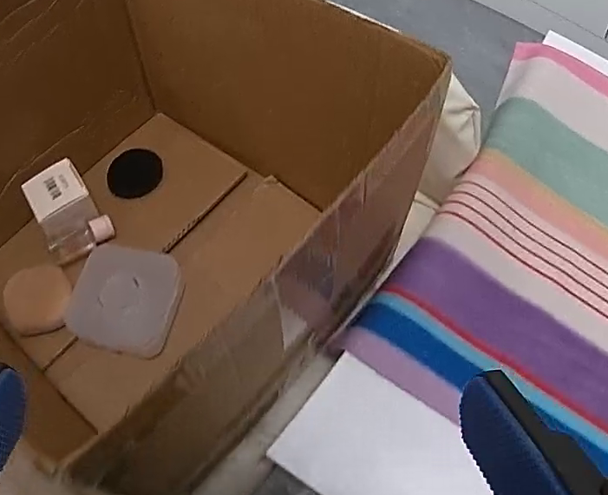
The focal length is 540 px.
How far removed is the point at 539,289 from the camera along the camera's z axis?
1.271ft

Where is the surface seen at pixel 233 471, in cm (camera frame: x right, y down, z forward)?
(-4.9, 16.9, 37.6)

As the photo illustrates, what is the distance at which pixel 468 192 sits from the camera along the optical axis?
0.425 metres

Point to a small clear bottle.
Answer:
[85,235]

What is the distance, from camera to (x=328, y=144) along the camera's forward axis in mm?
390

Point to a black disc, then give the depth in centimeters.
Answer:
(134, 174), 48.0 centimeters

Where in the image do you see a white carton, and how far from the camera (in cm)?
(56,194), 41.9 cm

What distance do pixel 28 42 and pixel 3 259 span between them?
202 millimetres

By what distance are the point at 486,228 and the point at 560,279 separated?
0.244 ft

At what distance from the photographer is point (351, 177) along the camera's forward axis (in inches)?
15.76

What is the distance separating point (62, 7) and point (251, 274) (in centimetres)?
26.9

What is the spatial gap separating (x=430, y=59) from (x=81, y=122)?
335 millimetres

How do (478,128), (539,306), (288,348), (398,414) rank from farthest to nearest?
(478,128) > (539,306) > (398,414) > (288,348)

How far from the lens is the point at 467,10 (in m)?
1.268

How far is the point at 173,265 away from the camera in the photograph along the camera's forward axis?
40.5 cm

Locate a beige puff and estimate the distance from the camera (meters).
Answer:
(37,298), 0.403 meters

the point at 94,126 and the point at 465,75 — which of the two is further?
the point at 465,75

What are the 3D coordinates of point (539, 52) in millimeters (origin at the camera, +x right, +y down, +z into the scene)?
(266, -209, 525)

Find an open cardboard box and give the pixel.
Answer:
[410,157]

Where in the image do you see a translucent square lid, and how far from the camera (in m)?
(123,300), 0.388 m

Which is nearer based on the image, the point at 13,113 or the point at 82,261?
the point at 13,113

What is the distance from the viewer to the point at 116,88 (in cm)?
46.7

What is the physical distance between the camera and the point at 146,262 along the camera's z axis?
1.329 feet
